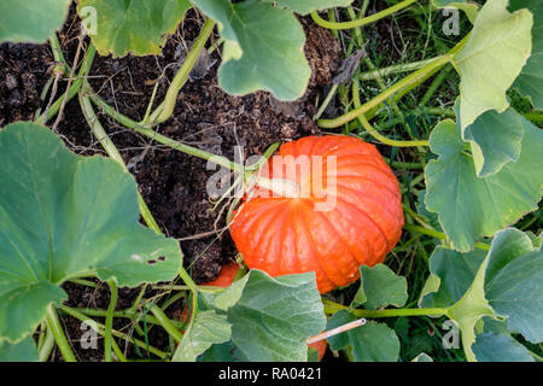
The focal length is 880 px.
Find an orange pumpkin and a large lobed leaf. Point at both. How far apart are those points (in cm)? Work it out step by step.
Orange pumpkin: at (321, 211), depth ≈ 137.0 cm
Large lobed leaf: at (276, 316), depth ≈ 122.9 cm
Difference in the image plane ≈ 16.0 cm
Depth difference = 137.0 - 122.9 = 14.1 cm
Straight-line distance = √(difference in the image plane² + depth difference²) = √(16.0² + 14.1²) = 21.3 cm
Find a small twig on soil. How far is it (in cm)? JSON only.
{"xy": [69, 85], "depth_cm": 137.0}
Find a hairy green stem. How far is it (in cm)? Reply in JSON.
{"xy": [164, 138], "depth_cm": 139.2}
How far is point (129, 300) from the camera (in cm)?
143.3
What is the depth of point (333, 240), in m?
1.36
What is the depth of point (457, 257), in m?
1.40
